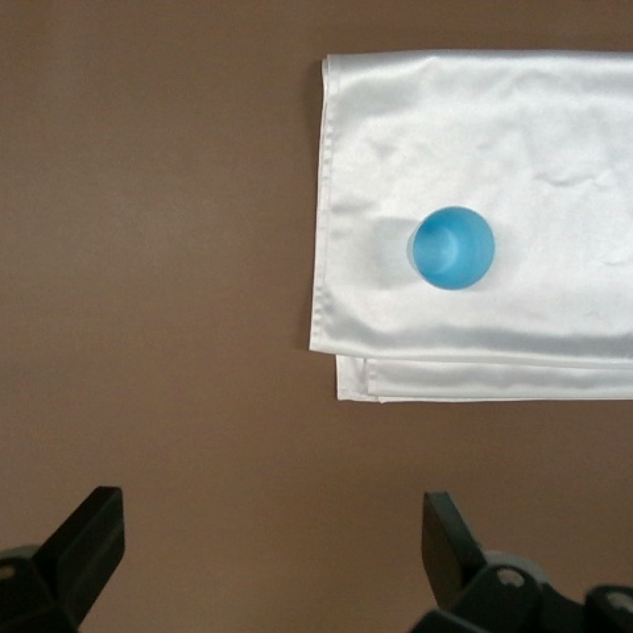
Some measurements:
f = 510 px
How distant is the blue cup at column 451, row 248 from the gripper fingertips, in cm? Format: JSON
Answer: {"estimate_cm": 34.4}
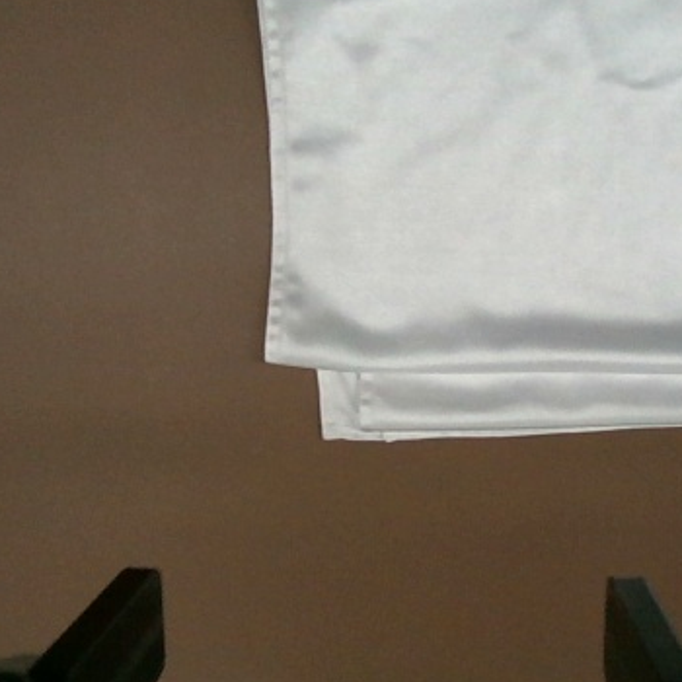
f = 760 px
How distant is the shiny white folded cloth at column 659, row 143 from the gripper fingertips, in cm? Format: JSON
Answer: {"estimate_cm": 41.9}
